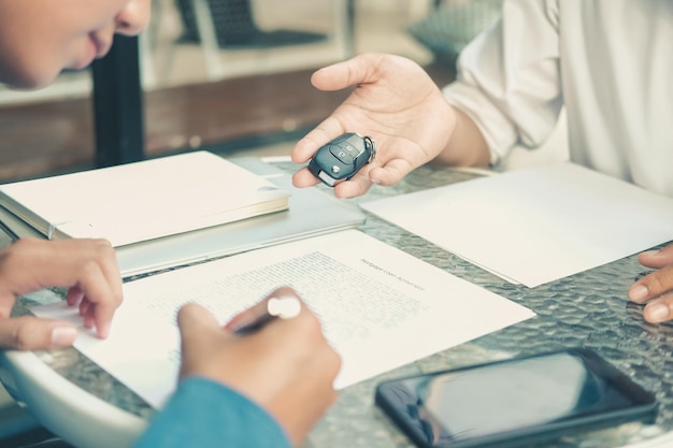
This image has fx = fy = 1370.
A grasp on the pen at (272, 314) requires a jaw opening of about 0.01 metres.
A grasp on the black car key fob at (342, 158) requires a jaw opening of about 0.03 metres.
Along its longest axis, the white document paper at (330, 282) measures 0.33 metres.
